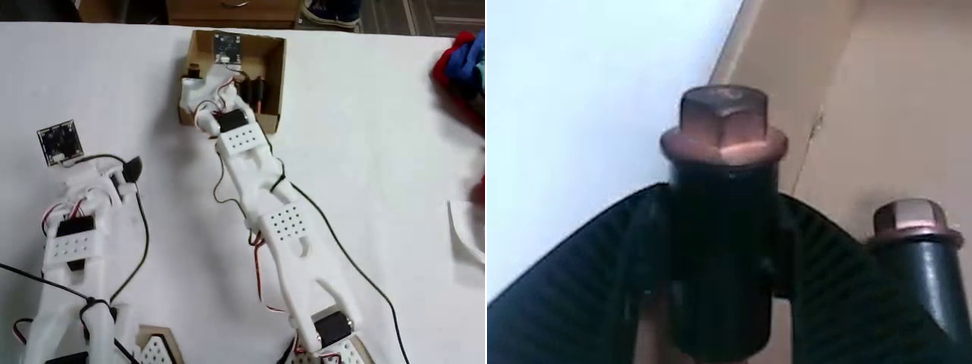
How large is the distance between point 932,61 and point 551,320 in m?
0.142

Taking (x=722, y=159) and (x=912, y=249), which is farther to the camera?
(x=912, y=249)

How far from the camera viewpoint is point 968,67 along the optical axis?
19.4 cm

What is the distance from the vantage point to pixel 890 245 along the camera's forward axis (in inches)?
6.29

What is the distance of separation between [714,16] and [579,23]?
0.056 m

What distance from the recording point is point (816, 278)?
109 millimetres

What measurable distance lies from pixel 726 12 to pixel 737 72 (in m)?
0.069

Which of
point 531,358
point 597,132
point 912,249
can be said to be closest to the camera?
point 531,358

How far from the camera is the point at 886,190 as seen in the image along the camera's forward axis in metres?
0.187

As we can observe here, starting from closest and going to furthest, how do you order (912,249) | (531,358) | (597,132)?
1. (531,358)
2. (912,249)
3. (597,132)

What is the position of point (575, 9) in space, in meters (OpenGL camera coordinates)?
(-0.059, 0.066, -0.259)

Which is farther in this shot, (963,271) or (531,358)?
(963,271)

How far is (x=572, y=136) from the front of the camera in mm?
230

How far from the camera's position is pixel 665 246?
0.128 m

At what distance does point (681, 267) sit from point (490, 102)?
15.2cm

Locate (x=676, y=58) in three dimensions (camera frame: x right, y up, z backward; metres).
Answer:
(-0.018, 0.042, -0.230)

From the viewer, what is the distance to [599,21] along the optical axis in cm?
25.2

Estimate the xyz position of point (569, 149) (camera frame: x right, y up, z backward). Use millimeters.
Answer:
(-53, 11, -227)

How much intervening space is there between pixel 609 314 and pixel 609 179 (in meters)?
0.119

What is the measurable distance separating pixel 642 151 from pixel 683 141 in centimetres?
9.4

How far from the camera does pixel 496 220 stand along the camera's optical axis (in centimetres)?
22.3

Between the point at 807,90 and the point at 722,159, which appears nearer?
the point at 722,159

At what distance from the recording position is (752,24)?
0.172m
